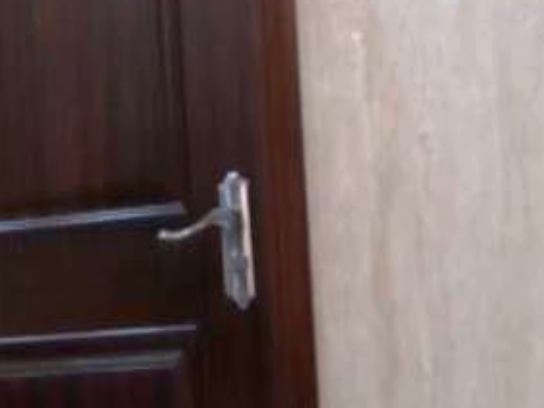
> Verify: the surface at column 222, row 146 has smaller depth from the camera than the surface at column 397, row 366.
no
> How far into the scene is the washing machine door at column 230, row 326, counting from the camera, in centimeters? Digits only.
washing machine door not found
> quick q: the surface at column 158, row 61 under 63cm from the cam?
no
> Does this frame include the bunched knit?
no
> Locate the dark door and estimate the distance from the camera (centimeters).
column 72, row 142, 97.1cm
